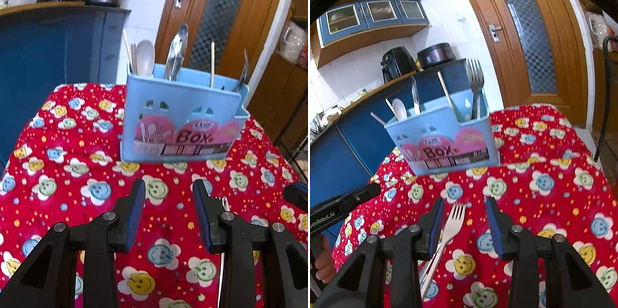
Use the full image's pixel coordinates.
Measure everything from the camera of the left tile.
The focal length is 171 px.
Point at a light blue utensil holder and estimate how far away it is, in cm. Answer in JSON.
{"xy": [179, 121], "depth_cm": 21.0}
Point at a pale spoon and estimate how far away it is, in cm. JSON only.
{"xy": [145, 58], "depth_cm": 20.1}
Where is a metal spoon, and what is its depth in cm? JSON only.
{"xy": [177, 52], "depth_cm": 20.8}
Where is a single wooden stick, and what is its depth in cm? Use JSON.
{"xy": [212, 65], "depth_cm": 23.6}
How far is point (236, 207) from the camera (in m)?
0.228
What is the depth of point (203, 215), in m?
0.082
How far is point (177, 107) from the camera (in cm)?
19.9
